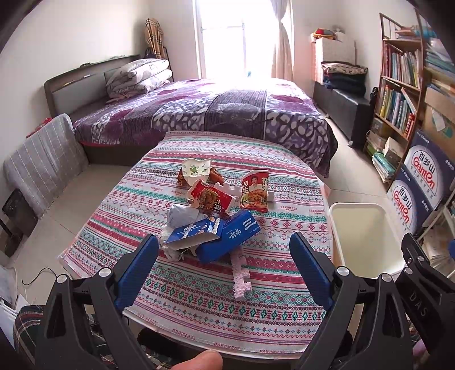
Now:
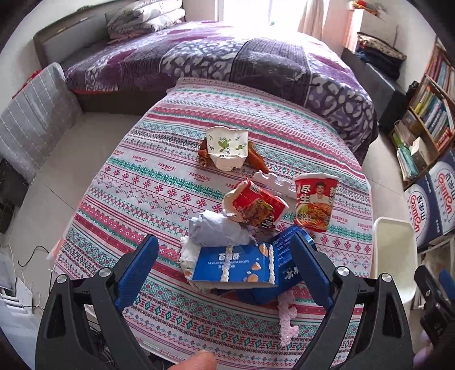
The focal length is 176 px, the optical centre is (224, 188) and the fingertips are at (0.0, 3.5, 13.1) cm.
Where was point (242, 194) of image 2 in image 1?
[196, 187]
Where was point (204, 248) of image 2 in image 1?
[176, 229]
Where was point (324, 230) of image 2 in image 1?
[264, 209]
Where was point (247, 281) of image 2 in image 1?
[196, 234]
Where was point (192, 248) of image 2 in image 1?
[168, 229]
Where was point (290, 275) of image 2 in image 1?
[233, 235]
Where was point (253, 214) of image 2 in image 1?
[205, 199]
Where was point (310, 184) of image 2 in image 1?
[248, 179]
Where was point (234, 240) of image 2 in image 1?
[194, 218]
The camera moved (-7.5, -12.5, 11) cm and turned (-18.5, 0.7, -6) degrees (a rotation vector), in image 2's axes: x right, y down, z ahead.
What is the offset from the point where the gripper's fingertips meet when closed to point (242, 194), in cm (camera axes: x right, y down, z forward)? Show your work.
Same point in image 1: (196, 187)
Lens distortion: small
Without the rotation = (196, 187) rotated by (18.5, -0.7, 6) degrees = (195, 125)
Parallax in y = 125 - 194 = -69 px
Pixels from centre = 125 - 188 = -63 px
Depth = (focal length * move down - pixels from centre * move ahead) / parallax = (176 * (-12.5) - (-63) * 11) / (-69) = (-2200 - (-693)) / (-69) = -1507 / (-69) = 21.8 cm
Right of the camera = (x - centre x) * depth / focal length = (242 - 224) * 21.8 / 176 = 2.2 cm
Down from the camera = (y - centre y) * depth / focal length = (194 - 188) * 21.8 / 176 = 0.7 cm
From the fingertips = (right, down, depth) - fingertips = (2.2, 0.7, 21.8) - (0.0, 3.5, 13.1) = (2.2, -2.8, 8.7) cm
Would the fingertips close on that exact spot? no
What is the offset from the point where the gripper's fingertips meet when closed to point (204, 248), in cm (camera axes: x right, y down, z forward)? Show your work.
Same point in image 1: (176, 229)
Lens distortion: small
Without the rotation = (176, 229) rotated by (18.5, -0.7, 6) degrees = (174, 166)
Parallax in y = 166 - 248 = -82 px
Pixels from centre = 166 - 188 = -22 px
Depth = (focal length * move down - pixels from centre * move ahead) / parallax = (176 * (-12.5) - (-22) * 11) / (-82) = (-2200 - (-242)) / (-82) = -1958 / (-82) = 23.9 cm
Right of the camera ~ -2.9 cm
Down from the camera ~ 8.6 cm
From the fingertips = (right, down, depth) - fingertips = (-2.9, 8.6, 23.9) - (0.0, 3.5, 13.1) = (-2.9, 5.1, 10.8) cm
Would the fingertips close on that exact spot? no
